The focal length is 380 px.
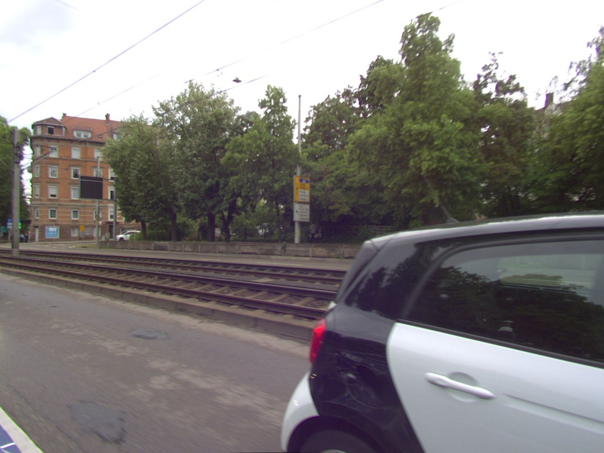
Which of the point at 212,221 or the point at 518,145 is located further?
the point at 212,221

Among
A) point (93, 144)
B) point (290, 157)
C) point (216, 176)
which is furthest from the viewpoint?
point (93, 144)

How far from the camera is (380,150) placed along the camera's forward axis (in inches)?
869

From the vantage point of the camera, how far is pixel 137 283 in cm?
935

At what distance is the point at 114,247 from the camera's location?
3708cm

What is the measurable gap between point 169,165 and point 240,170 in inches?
538

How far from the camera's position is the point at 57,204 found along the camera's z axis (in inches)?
2365

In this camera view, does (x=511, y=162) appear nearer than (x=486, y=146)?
Yes

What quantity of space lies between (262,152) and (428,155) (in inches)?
482

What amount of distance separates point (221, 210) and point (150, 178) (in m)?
14.3

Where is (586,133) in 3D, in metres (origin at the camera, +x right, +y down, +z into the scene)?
(11.56, -3.70, 16.26)

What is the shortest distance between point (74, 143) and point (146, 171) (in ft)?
120

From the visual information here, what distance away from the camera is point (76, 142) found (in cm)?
6132

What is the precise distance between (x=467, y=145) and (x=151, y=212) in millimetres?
27400

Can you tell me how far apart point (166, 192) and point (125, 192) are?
584cm

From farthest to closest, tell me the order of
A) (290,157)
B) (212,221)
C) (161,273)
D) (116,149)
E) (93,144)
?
1. (93,144)
2. (116,149)
3. (212,221)
4. (290,157)
5. (161,273)

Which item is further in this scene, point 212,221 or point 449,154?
point 212,221

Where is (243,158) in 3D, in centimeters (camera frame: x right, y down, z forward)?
(-392, -440, 2479)

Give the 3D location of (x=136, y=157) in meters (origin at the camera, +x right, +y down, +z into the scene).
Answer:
(-15.91, -6.43, 35.19)

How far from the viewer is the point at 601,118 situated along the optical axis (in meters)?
15.8

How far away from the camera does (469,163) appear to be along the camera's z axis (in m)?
19.3

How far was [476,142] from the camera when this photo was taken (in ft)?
65.5

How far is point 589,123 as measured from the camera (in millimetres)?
15970
